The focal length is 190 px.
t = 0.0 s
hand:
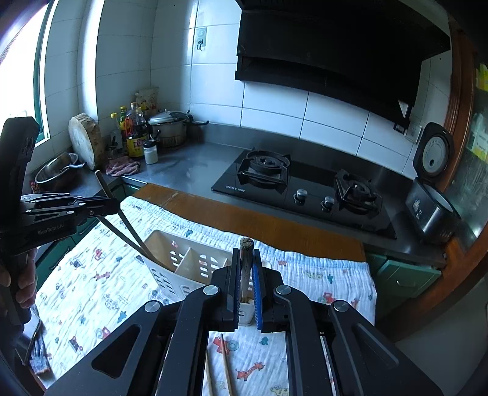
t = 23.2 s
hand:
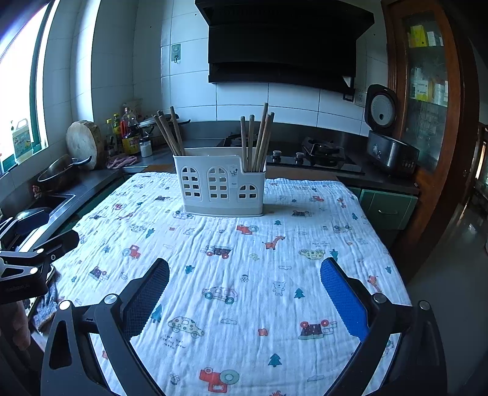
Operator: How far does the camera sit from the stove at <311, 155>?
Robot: 879mm
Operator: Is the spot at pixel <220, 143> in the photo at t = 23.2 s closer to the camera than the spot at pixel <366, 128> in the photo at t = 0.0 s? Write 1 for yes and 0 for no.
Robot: 0
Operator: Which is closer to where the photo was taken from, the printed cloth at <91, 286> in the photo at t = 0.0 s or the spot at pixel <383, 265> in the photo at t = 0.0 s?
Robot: the printed cloth at <91, 286> in the photo at t = 0.0 s
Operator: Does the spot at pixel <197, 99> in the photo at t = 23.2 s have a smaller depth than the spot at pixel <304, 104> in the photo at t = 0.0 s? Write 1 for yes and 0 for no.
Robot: 0
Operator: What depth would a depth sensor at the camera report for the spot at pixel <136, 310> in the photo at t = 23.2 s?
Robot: 61mm
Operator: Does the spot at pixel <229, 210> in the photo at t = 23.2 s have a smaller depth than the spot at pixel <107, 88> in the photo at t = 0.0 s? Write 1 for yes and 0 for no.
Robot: 1
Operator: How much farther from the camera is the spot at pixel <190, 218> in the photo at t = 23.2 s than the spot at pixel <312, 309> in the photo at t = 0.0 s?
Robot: 356mm
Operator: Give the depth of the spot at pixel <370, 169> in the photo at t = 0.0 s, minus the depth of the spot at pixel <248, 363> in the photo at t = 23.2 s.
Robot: 671mm
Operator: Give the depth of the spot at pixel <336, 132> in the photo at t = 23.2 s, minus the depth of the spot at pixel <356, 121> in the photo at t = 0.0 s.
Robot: 303mm
